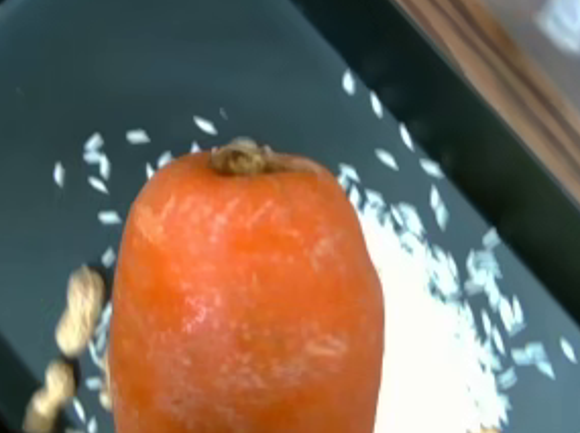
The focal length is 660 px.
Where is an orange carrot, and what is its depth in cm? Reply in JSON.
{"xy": [247, 328], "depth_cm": 6.7}
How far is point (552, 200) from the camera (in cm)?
18.2
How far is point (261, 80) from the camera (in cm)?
22.2
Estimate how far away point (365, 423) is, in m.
0.077
